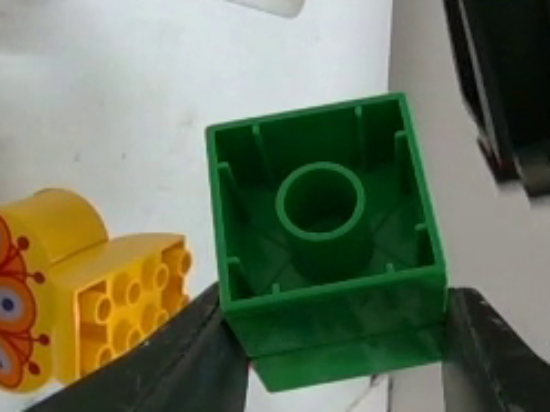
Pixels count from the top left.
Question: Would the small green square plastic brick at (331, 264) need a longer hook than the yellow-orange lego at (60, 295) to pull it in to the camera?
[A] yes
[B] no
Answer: [B] no

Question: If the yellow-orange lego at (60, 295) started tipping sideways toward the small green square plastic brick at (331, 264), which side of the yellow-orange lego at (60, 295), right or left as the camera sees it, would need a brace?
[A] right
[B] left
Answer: [A] right

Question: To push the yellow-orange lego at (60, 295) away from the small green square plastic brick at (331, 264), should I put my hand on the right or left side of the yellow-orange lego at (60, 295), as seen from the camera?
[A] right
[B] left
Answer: [A] right

